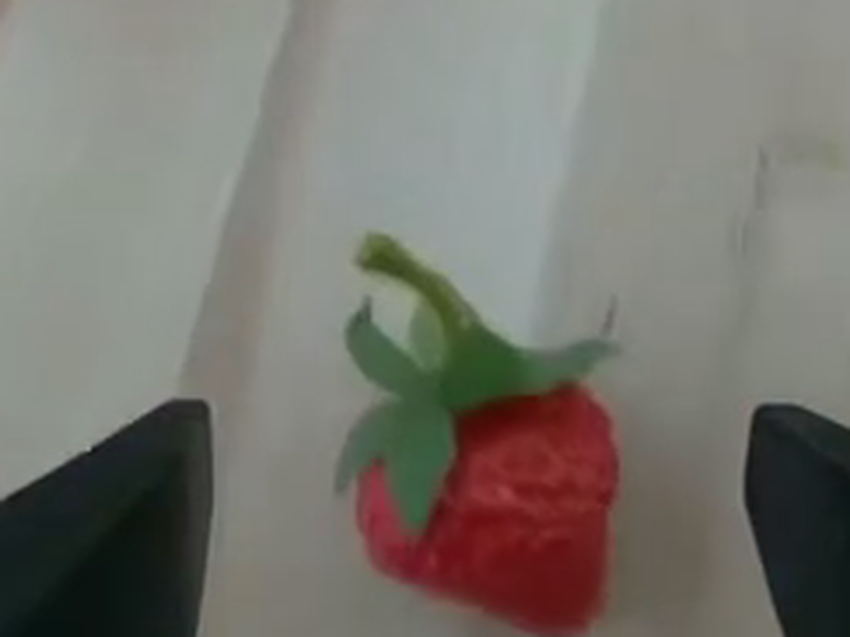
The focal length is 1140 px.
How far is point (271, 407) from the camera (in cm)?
15.8
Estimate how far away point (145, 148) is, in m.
0.169
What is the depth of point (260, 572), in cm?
15.3
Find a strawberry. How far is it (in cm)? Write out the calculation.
Location: (484, 453)
Edges: (357, 422), (614, 453)
Size in pixels = √((614 − 357)² + (453 − 422)²) = 259 px
Actual size ≈ 3.1 cm
Depth = focal length × actual size ÷ size in pixels = 1140 × 3.1 ÷ 259 = 13.6 cm
